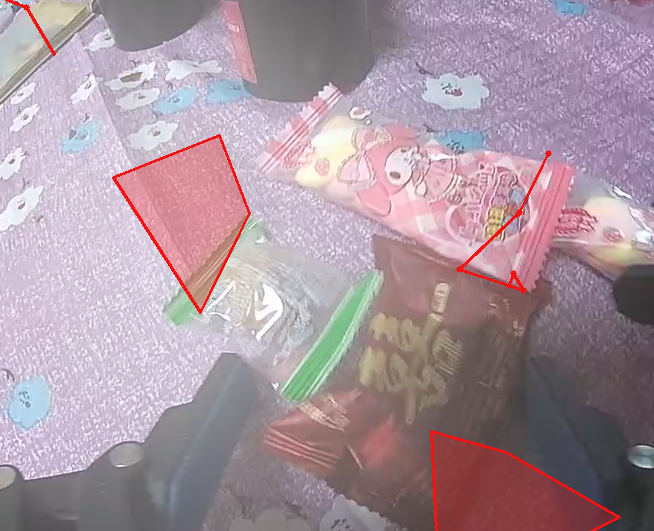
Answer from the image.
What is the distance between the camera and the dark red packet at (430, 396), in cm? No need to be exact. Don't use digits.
Ten centimetres
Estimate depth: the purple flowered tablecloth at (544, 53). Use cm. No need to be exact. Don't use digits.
Eighteen centimetres
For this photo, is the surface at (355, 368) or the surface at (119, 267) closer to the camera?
The surface at (355, 368)
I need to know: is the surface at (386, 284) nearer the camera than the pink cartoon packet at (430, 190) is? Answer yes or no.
Yes
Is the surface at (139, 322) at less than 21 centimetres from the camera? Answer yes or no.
Yes
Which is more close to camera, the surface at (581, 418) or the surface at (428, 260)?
The surface at (581, 418)
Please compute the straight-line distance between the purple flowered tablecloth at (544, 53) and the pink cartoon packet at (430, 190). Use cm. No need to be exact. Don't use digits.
Eleven centimetres
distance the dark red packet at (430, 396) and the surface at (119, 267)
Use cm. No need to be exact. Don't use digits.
Eleven centimetres
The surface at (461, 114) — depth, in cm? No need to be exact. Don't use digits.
Seventeen centimetres
